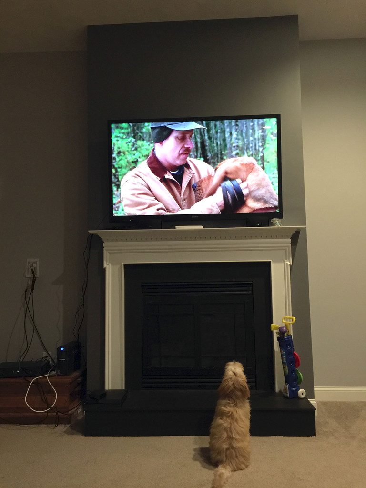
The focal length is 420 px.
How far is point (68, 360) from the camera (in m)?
2.867
